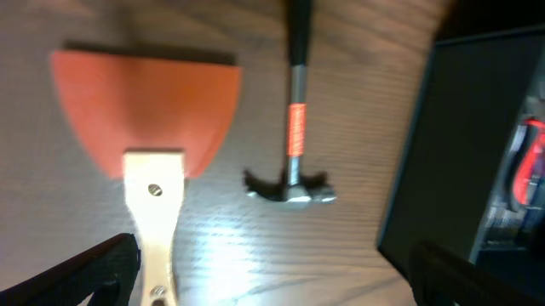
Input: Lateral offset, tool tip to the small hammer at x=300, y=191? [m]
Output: 0.019 meters to the right
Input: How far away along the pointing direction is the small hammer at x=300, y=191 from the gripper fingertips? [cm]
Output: 9.6 centimeters
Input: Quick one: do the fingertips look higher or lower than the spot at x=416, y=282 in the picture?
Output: higher
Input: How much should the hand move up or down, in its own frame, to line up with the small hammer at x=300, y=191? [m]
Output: 0.040 meters down
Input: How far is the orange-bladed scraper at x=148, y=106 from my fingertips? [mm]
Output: 114 millimeters
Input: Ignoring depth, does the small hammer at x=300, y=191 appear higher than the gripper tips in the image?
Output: yes
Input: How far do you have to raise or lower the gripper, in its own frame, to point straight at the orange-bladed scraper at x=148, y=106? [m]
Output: 0.026 meters up
